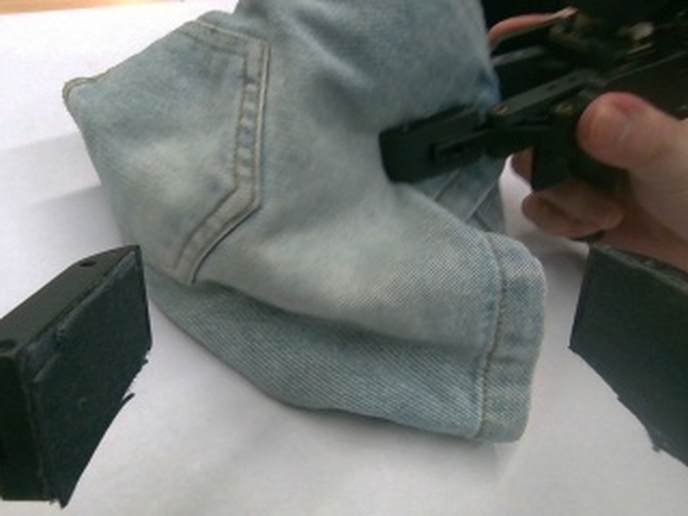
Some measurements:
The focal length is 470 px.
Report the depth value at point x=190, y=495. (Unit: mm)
Approx. 138 mm.
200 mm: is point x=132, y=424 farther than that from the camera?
Nope.
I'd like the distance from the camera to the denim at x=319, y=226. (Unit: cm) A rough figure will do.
Approx. 16 cm.
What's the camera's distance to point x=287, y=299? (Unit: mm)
Approx. 154 mm.
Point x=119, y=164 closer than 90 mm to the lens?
Nope.
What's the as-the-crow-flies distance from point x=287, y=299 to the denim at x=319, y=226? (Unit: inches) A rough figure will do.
Approx. 1 in.
